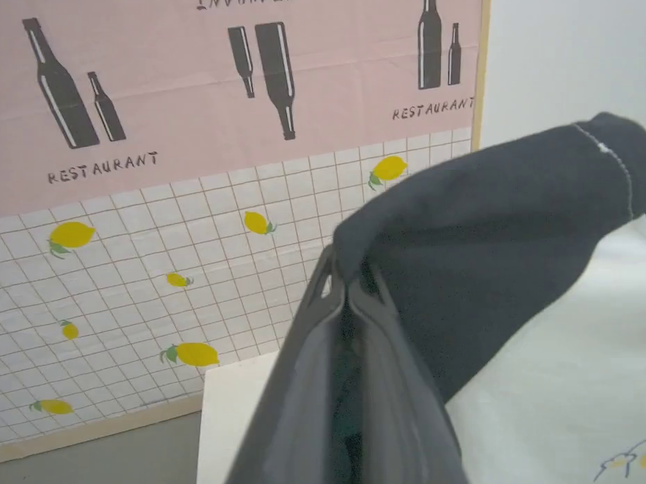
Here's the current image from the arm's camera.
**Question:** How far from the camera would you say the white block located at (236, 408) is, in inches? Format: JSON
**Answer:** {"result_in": 29.5}

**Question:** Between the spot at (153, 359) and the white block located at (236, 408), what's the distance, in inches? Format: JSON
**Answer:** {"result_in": 8.6}

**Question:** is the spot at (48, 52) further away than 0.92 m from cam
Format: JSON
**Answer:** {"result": false}

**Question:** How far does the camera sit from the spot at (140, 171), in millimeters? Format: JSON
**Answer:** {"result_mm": 572}

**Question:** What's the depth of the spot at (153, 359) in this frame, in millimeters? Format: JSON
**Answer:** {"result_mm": 782}

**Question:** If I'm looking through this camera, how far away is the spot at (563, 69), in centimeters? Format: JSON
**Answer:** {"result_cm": 69.8}

